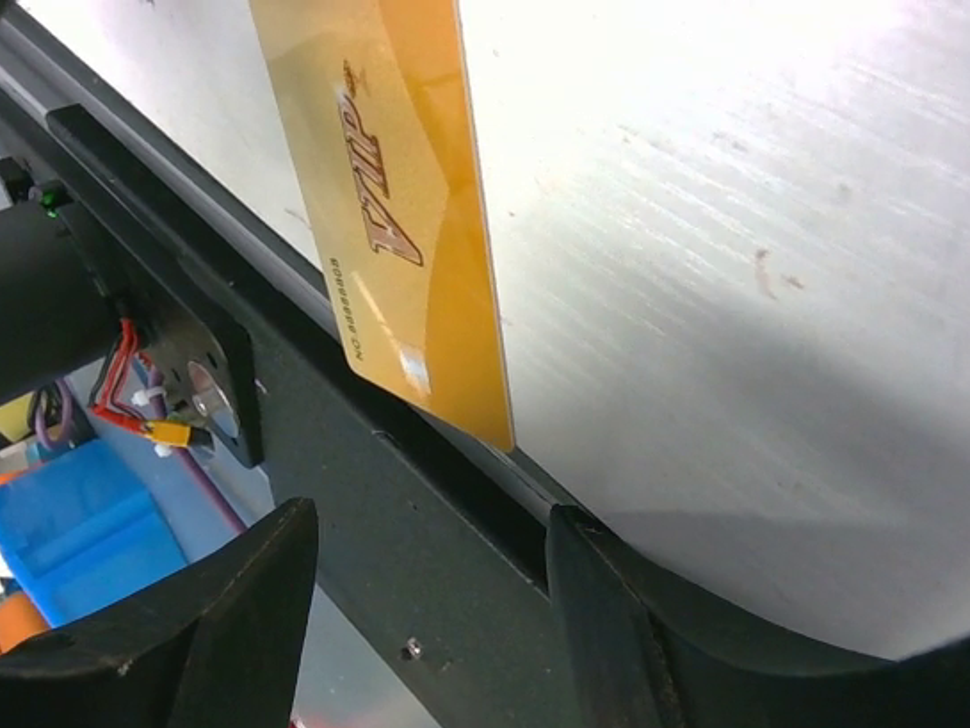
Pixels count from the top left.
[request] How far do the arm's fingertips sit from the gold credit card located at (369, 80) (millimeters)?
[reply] The gap is 83 millimeters.
